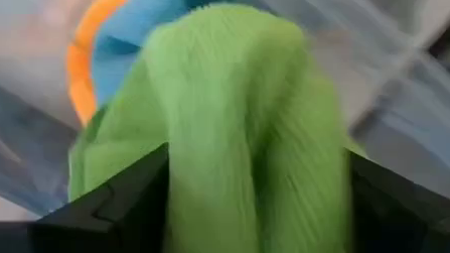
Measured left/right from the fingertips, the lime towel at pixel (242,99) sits 5 millimetres to the left.
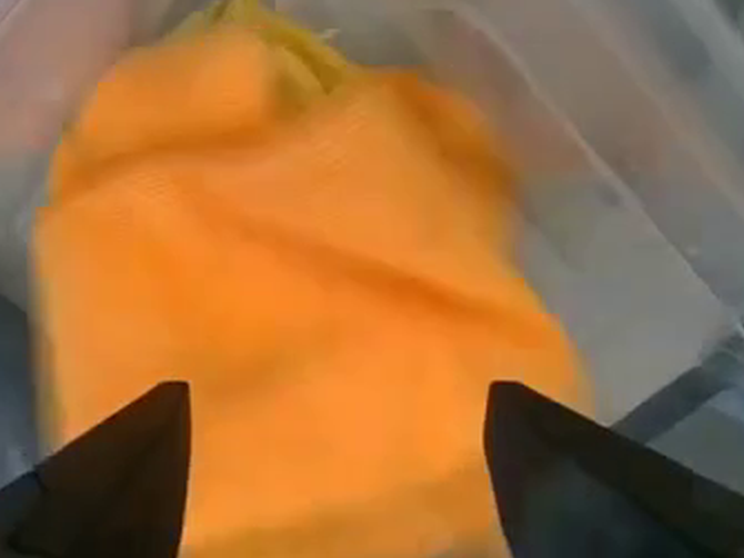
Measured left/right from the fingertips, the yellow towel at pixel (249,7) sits 21 millimetres to the left.
